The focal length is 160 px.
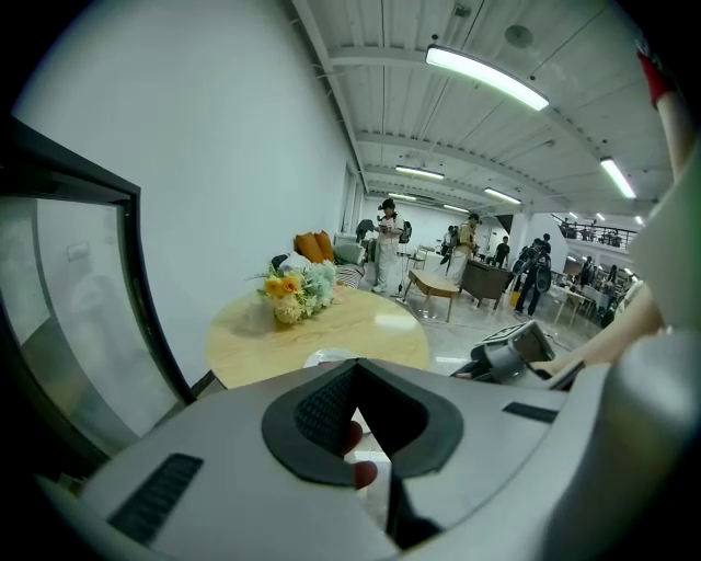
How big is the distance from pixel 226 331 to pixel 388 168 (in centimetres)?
479.9

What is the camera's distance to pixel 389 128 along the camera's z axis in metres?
2.28

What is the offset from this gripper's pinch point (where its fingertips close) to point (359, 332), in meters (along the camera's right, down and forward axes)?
(0.007, 0.082, 0.294)

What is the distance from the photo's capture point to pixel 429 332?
1.65m

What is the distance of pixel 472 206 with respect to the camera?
3.84 meters

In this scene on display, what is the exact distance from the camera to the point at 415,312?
2.04 m

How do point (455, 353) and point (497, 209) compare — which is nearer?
point (455, 353)

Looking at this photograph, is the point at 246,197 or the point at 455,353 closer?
the point at 246,197

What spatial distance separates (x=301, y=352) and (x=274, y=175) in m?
1.30

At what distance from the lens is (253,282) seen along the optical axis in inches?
42.87

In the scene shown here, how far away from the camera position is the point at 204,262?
2.168ft

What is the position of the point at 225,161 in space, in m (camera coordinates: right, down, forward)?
(-0.673, -0.616, 0.625)

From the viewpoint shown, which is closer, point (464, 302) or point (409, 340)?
point (409, 340)

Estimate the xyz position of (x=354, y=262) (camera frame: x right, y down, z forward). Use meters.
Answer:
(0.009, -0.242, 2.400)

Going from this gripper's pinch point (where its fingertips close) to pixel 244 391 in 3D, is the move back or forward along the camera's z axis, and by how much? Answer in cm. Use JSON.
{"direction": "back", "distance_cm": 4.9}

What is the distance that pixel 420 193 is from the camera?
4.10m

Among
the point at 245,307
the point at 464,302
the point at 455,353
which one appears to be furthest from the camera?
the point at 464,302

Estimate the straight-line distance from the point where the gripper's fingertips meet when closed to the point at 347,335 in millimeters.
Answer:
289

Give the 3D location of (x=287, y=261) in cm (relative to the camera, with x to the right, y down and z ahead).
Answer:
(-55.7, -14.9, 133.2)

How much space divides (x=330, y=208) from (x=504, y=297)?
3786mm

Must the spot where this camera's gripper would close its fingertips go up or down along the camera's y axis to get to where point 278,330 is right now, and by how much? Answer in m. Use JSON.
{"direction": "down", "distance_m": 0.069}

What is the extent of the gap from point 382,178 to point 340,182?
6.413 feet

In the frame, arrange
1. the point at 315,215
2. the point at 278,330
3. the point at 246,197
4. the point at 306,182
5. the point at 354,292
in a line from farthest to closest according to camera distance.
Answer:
the point at 315,215 → the point at 306,182 → the point at 246,197 → the point at 354,292 → the point at 278,330

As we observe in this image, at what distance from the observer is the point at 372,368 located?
0.09 meters

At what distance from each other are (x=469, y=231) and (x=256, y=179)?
10.806 ft

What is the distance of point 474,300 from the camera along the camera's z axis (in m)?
2.82

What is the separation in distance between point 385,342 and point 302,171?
1752 mm
